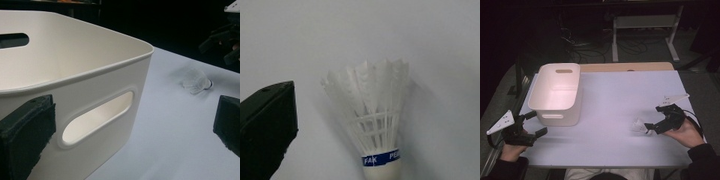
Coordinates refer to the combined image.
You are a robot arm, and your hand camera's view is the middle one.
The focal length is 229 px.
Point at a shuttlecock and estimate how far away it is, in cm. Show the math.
Pixel: (375, 127)
Endpoints: (365, 62), (365, 178)
Span in pixels = 178 - 62 = 116 px
Real span ≈ 7.4 cm
Depth = focal length · real span / span in pixels = 229 · 7.4 / 116 = 14.6 cm
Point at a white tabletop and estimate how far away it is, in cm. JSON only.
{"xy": [478, 24], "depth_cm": 21.7}
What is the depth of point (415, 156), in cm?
16.4
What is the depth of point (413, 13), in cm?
23.0
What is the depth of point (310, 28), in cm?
23.2
